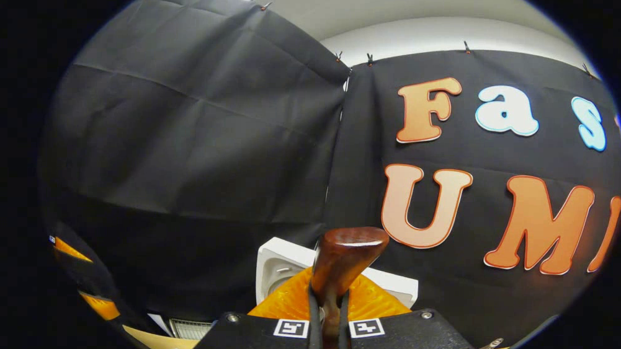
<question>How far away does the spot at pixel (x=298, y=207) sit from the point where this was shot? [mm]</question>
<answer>831 millimeters.</answer>
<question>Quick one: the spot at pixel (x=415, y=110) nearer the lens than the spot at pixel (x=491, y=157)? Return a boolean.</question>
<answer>False</answer>
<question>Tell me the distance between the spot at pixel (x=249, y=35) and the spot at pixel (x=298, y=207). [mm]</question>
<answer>892 millimeters.</answer>
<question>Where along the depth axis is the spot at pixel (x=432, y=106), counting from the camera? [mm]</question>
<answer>585 millimeters.</answer>
